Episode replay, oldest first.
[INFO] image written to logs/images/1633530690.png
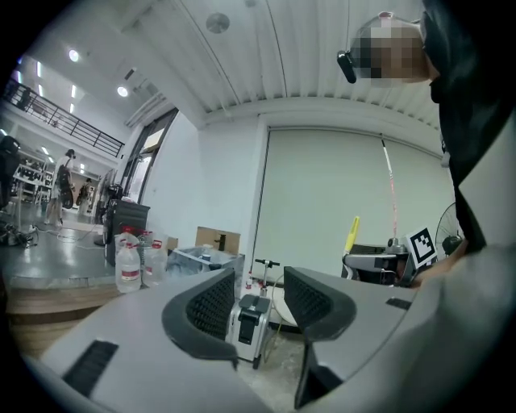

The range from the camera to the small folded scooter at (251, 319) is 0.6 m.
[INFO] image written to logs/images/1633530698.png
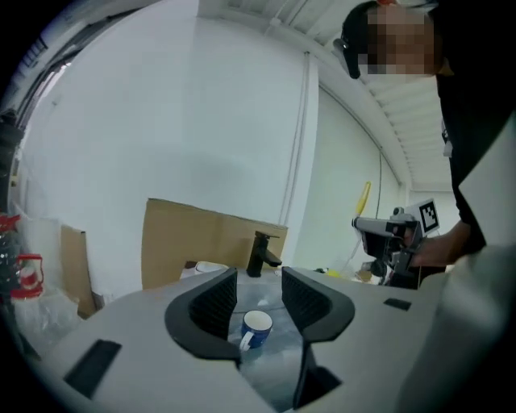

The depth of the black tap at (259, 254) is 0.4 m.
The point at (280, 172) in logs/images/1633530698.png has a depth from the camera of 0.6 m.
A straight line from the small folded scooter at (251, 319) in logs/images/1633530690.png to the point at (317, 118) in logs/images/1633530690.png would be 2.3 m long.
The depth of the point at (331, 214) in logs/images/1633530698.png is 1.0 m.
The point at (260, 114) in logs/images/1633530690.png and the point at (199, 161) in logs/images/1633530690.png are 1.2 m apart.
